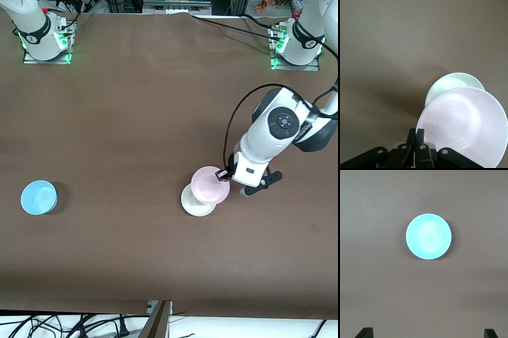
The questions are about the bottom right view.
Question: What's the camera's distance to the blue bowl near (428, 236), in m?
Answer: 0.531 m.

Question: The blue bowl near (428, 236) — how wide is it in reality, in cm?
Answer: 12.4 cm.

